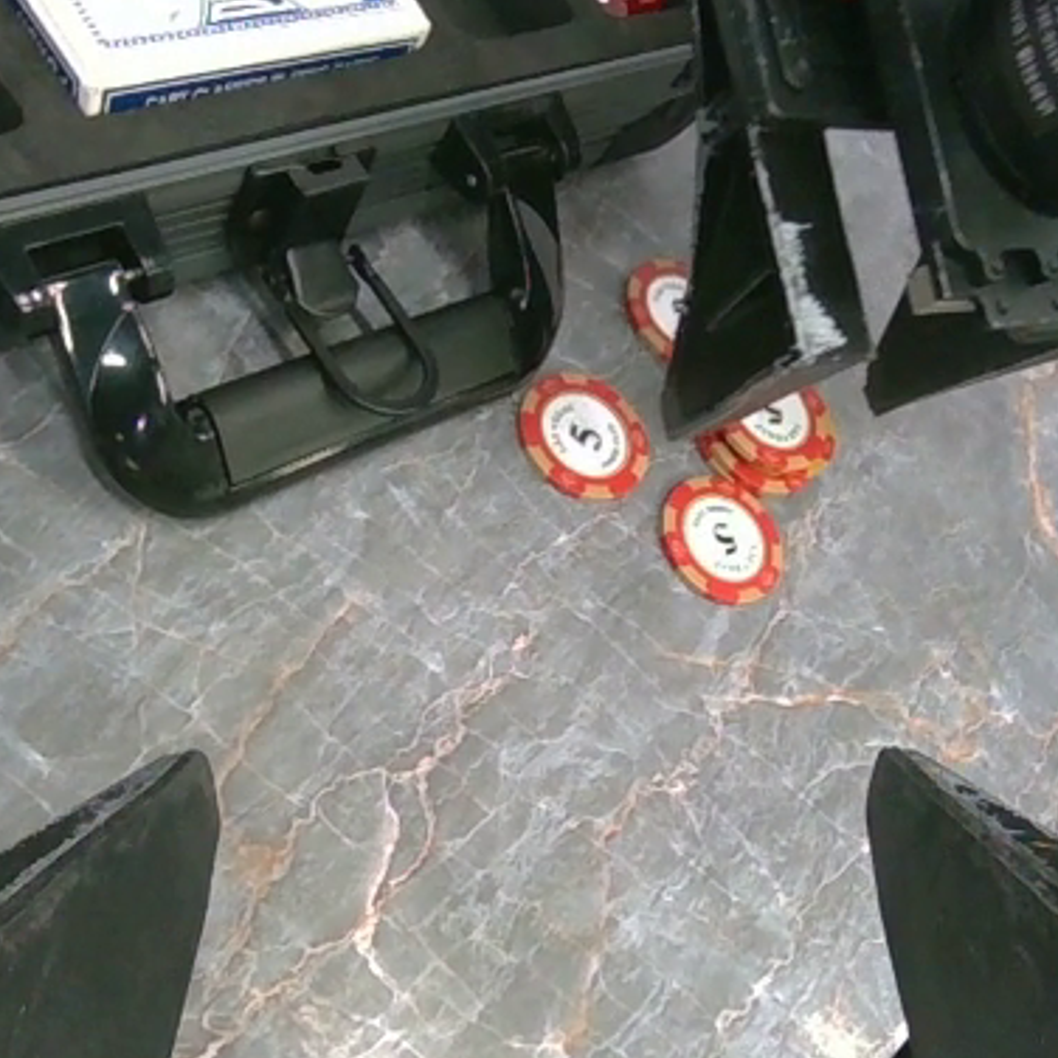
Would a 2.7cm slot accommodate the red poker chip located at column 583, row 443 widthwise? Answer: No.
